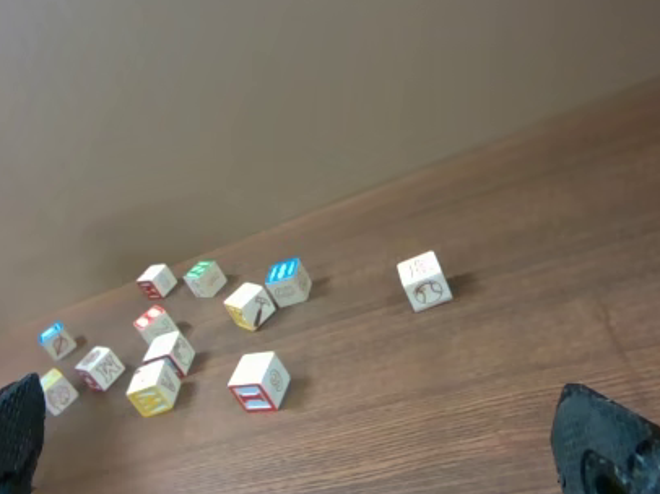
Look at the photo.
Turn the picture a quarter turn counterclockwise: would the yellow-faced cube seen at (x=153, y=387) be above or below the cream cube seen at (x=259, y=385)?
below
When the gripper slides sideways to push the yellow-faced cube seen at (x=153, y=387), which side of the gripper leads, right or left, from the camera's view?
left
